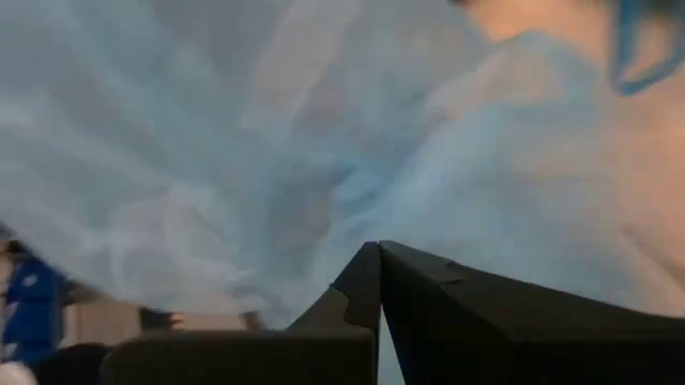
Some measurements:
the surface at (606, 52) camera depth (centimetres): 33.4
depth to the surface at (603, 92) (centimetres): 32.6
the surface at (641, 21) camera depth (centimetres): 32.1
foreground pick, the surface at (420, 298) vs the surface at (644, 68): surface at (420, 298)
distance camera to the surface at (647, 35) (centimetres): 31.7
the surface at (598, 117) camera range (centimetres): 31.9
